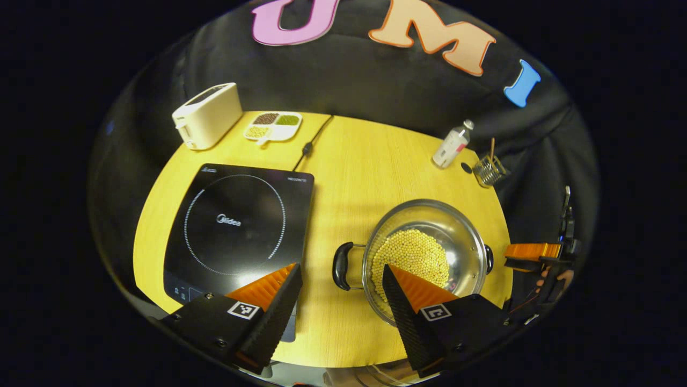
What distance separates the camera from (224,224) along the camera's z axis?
0.752 ft

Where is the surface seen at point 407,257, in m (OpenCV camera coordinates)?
(0.120, 0.134, 0.298)

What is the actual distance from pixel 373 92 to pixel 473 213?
51.4 centimetres

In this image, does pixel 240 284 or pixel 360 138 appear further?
pixel 360 138

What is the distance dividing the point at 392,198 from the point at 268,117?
45.4 centimetres

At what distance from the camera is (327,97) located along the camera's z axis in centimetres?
47.7

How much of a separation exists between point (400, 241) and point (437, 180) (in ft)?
0.812

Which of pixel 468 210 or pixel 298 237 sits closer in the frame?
pixel 298 237

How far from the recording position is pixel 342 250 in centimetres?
23.2

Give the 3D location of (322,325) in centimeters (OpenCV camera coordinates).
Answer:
(-3.9, 24.5, 20.7)

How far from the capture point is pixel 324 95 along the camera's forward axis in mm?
468

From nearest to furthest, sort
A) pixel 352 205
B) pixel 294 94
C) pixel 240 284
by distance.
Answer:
pixel 240 284 < pixel 352 205 < pixel 294 94

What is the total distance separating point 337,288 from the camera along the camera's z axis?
0.251 metres

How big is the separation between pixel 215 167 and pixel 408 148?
52.3cm

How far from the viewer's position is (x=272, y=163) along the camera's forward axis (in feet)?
1.220

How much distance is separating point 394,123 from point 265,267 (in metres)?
0.618

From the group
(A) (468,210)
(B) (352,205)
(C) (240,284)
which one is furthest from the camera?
(A) (468,210)

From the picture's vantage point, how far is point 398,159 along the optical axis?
44.8 centimetres

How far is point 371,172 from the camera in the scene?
40.3 centimetres

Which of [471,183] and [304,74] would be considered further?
[471,183]

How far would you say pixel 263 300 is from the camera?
8.1 cm

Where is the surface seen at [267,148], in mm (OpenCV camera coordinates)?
(-204, -142, 397)

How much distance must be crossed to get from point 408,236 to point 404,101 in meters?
0.469
